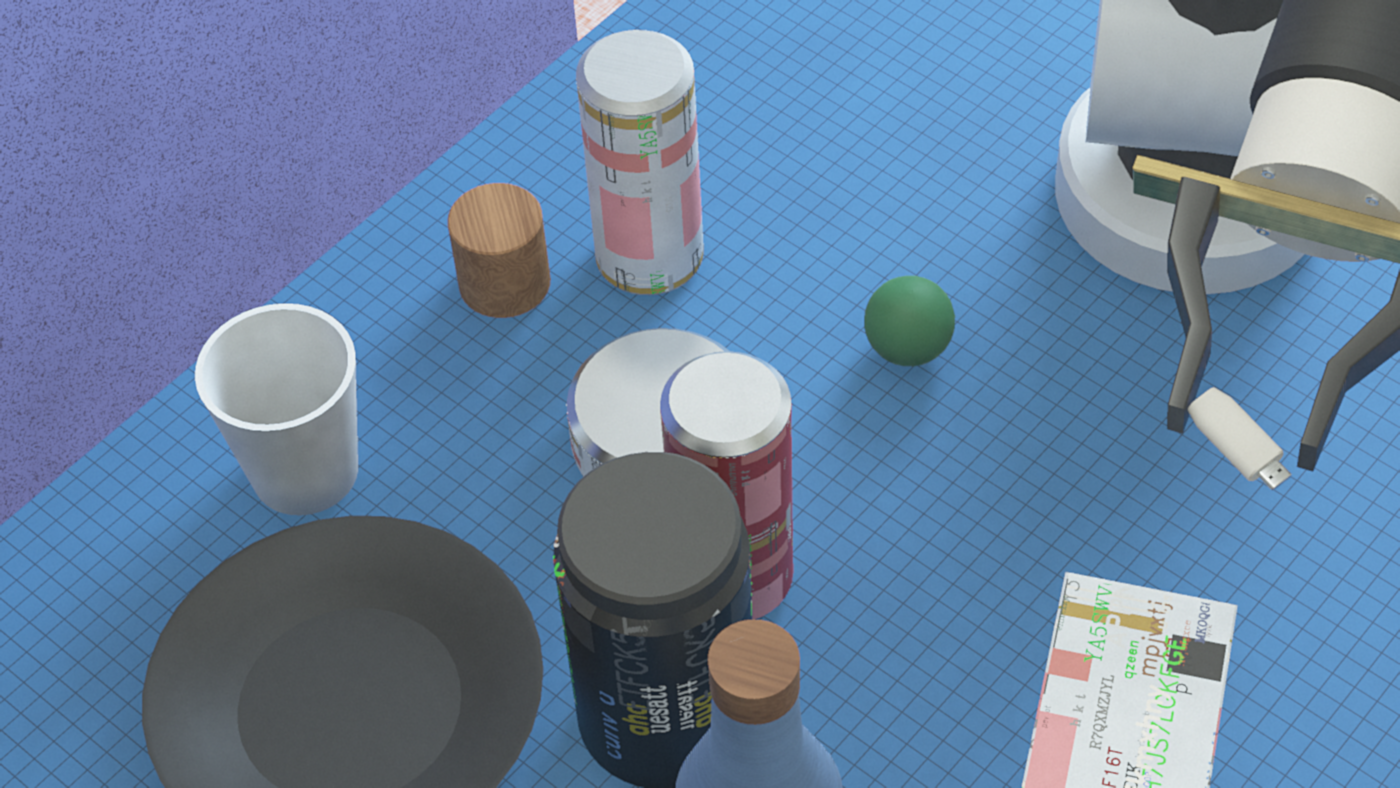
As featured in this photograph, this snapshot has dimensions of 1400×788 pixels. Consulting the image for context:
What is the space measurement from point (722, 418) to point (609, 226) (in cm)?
20.4

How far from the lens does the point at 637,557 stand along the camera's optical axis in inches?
36.81

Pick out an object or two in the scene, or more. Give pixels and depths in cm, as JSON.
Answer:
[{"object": "jar", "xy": [648, 606], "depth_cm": 92.6}, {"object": "ball", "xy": [909, 321], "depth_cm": 113.9}]

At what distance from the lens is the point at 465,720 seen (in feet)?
3.471

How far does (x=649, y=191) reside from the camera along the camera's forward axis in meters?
1.139

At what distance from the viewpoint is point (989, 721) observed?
41.54 inches

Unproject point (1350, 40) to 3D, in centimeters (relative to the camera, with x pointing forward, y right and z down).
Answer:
(80.7, 21.2, -11.5)

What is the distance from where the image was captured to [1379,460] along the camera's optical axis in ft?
3.704

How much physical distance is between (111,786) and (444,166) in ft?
1.215

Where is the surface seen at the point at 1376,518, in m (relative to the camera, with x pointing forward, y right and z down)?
(1.110, 0.303, 0.056)

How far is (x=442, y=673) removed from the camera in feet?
3.526

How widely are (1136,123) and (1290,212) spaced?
318 mm

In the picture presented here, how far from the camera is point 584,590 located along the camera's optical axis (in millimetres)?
935

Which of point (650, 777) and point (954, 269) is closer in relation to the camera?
point (650, 777)

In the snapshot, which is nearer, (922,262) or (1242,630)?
(1242,630)

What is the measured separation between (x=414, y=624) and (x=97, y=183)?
479 millimetres

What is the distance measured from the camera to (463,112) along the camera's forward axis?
171.0 cm

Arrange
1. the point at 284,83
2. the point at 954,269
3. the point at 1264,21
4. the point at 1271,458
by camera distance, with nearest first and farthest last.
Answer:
the point at 1271,458
the point at 1264,21
the point at 954,269
the point at 284,83
